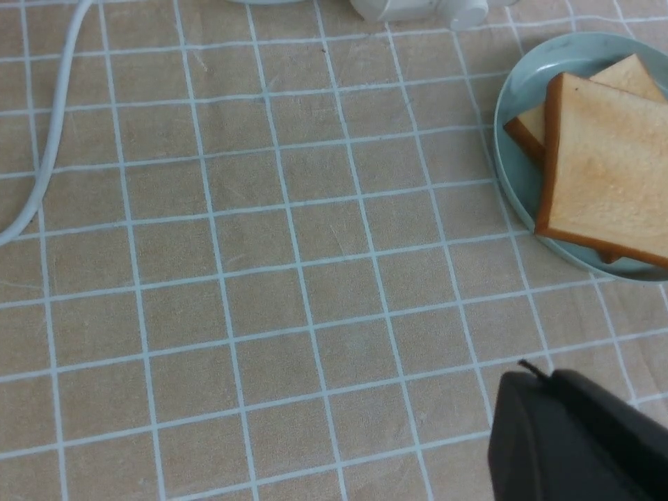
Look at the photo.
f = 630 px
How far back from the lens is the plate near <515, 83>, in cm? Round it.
46
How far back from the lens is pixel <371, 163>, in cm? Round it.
42
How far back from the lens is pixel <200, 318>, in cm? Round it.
35
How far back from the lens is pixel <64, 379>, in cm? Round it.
32
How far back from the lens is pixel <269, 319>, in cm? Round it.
36
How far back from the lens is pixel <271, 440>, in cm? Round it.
34
